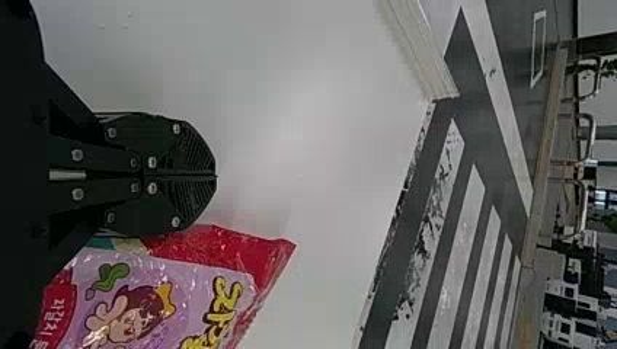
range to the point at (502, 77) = 3.67 metres
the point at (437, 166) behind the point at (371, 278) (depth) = 2.03 metres
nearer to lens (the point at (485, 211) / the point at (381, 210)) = the point at (381, 210)
